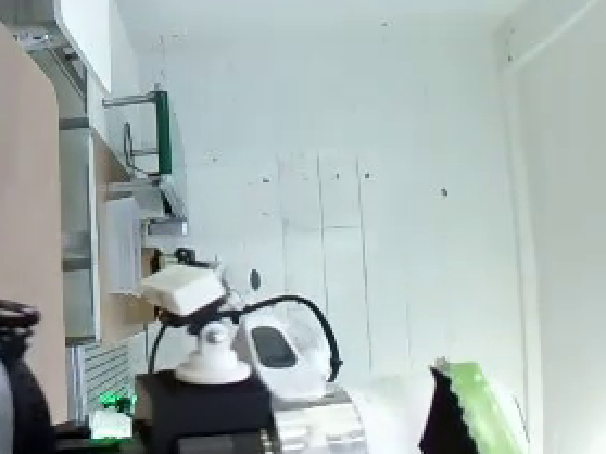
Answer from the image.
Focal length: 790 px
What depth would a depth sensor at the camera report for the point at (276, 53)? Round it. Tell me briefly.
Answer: Roughly 3.9m.
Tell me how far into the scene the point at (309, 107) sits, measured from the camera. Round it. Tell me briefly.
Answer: Close to 3.8m.
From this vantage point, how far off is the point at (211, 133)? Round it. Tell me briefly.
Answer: The camera is 3.8m from the point at (211, 133).
